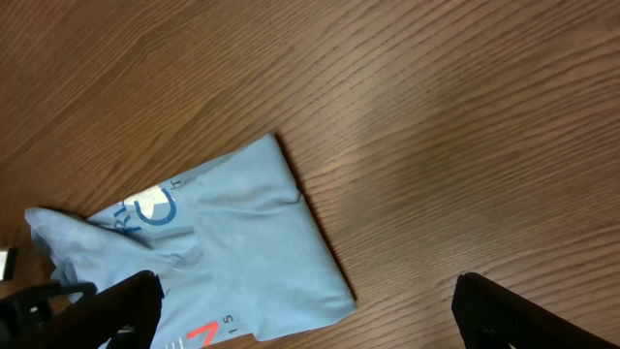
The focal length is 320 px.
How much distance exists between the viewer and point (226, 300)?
1.314 ft

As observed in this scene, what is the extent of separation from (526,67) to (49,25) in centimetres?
52.6

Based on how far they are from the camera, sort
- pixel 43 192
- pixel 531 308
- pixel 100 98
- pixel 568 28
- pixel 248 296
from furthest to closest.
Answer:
pixel 43 192 → pixel 100 98 → pixel 248 296 → pixel 568 28 → pixel 531 308

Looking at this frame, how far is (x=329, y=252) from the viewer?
35.0cm

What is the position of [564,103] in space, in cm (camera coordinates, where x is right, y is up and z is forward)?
(22.0, 6.0, 26.6)

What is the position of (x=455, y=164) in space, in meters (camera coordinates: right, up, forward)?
(0.142, 0.009, 0.298)

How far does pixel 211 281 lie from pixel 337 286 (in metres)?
0.17

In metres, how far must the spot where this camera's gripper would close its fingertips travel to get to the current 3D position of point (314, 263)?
0.25

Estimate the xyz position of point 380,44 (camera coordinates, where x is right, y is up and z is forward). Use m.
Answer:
(0.069, 0.121, 0.293)

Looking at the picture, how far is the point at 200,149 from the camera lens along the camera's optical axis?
1.203 ft

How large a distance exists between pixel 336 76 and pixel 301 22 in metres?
0.06

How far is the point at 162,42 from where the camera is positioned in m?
0.35

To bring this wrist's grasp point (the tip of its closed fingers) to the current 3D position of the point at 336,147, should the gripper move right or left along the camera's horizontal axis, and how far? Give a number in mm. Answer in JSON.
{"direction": "right", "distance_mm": 31}

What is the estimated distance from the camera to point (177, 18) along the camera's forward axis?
1.114ft

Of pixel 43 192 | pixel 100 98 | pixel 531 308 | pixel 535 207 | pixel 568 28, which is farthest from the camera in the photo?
pixel 43 192

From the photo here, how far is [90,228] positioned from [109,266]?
0.187ft

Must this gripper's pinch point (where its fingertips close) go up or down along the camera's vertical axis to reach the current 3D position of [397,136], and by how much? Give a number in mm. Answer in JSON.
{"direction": "up", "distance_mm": 71}

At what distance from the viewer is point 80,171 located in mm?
420

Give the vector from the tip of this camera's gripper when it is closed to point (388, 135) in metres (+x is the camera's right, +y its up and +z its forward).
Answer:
(0.081, 0.072, 0.214)

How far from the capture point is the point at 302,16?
306mm

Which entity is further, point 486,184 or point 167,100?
point 167,100

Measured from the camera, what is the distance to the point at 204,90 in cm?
34.9

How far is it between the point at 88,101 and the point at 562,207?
1.750ft

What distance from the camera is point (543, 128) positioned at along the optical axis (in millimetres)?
274

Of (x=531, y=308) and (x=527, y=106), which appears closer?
(x=531, y=308)

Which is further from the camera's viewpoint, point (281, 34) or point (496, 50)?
point (281, 34)
